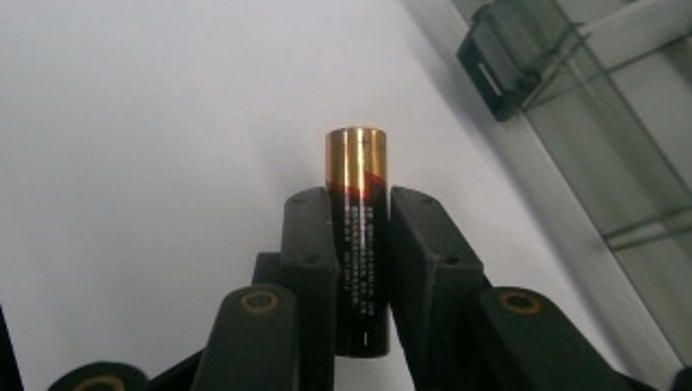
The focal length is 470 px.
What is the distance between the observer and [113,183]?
14.9 cm

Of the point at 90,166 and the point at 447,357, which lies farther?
the point at 90,166

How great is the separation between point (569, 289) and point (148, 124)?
14.1cm

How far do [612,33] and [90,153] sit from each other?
15.7 cm

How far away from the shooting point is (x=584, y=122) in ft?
0.409

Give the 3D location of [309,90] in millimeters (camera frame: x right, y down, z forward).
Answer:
(-13, -35, 158)

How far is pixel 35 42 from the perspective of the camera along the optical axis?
16.2cm

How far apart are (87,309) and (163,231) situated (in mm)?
33

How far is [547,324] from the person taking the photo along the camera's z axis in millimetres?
66

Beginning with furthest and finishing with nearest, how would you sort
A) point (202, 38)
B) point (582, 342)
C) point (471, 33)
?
point (202, 38), point (471, 33), point (582, 342)

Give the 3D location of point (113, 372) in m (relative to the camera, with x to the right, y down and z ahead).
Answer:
(-0.030, 0.023, 0.058)

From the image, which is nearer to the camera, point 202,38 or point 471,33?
point 471,33

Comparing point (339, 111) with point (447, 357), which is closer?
point (447, 357)

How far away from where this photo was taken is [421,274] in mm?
76

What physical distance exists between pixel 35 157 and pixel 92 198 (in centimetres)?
2.6

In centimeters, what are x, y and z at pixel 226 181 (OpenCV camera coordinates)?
(-3.9, -0.4, 14.9)

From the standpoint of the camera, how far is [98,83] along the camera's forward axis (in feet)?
0.518

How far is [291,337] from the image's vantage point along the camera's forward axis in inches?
2.43

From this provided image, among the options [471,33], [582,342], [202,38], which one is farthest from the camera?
[202,38]

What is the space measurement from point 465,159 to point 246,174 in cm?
7.0

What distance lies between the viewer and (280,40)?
0.163 meters

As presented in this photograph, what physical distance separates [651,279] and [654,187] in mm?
31

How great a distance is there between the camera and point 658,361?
0.136 m
